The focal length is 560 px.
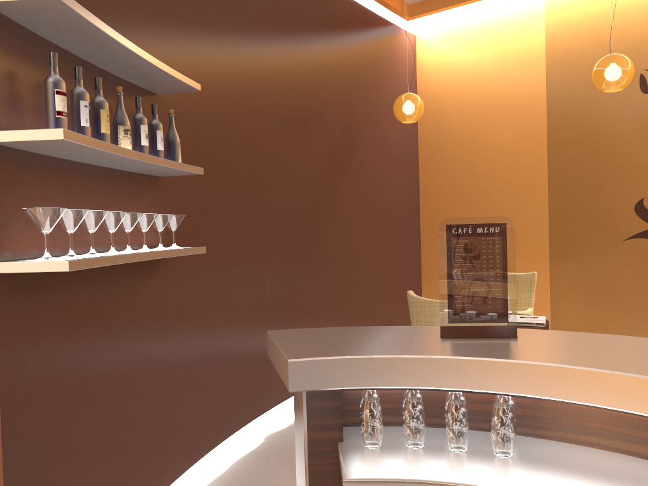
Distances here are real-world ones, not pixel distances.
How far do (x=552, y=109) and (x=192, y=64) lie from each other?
407 centimetres

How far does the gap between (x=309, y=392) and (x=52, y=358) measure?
1.06 m

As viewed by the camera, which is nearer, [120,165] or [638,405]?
[638,405]

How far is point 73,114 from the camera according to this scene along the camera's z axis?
2.09 meters

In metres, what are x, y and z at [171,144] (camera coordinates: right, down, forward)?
(-0.79, -0.51, 2.91)

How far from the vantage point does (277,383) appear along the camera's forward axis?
175 inches

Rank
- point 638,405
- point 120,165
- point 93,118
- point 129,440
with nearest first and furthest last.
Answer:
point 638,405
point 93,118
point 120,165
point 129,440

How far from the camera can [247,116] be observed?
13.4 feet

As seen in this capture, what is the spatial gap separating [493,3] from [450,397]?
5.52m

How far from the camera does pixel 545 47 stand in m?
5.92

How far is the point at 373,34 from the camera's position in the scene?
603 cm

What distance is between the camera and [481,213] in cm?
641

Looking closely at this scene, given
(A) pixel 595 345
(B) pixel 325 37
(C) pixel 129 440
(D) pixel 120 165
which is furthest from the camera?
(B) pixel 325 37

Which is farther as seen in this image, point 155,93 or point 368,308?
point 368,308

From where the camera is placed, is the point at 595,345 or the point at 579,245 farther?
the point at 579,245

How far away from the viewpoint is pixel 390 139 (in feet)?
20.7

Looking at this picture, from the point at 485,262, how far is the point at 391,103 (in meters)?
4.72

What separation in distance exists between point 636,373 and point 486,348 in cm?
43

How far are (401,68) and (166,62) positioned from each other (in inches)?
156

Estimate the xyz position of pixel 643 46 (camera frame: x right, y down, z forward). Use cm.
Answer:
(306, -188, 538)

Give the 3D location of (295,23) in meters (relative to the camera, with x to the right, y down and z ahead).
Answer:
(-0.24, -1.87, 4.79)

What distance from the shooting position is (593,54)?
5.65 metres

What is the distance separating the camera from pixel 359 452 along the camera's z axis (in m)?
1.67
